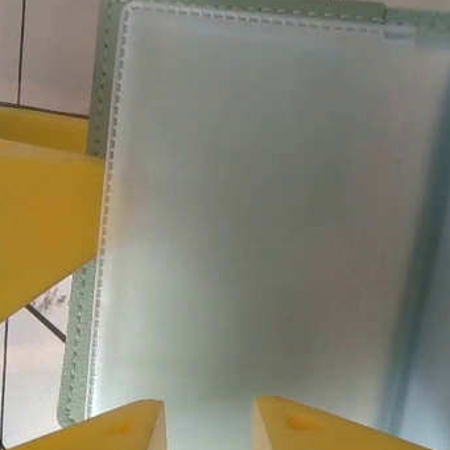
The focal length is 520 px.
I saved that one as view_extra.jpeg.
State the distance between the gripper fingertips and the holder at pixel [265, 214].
Around 4.0 cm
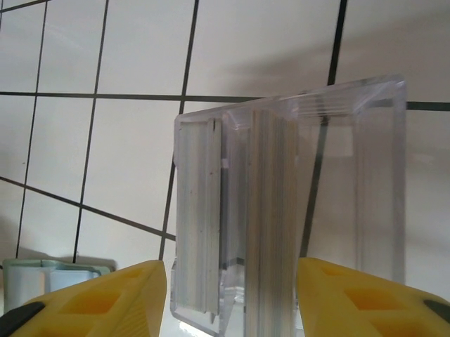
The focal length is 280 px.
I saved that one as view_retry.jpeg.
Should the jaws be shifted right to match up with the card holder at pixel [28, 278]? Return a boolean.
False
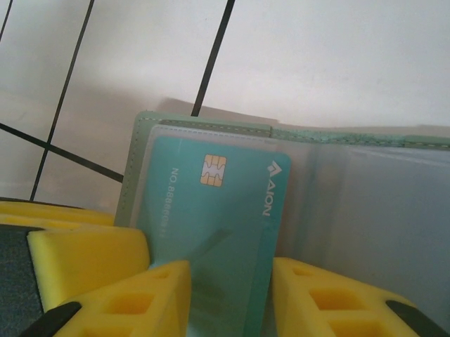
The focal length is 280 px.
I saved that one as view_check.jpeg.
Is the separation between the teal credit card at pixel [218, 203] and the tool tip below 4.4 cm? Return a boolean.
True
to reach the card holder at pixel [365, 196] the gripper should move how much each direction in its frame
4.4 cm right, 2.5 cm up, 0.9 cm forward
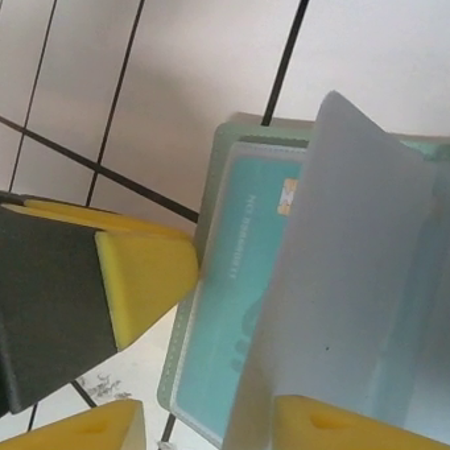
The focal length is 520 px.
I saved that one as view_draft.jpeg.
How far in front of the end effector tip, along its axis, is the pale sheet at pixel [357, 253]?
Around 3.1 cm
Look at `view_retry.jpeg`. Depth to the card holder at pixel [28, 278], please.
Around 27.2 cm
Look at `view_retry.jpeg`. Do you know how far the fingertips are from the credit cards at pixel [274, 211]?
Around 2.6 cm
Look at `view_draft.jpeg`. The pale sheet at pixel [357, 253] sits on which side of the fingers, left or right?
Right
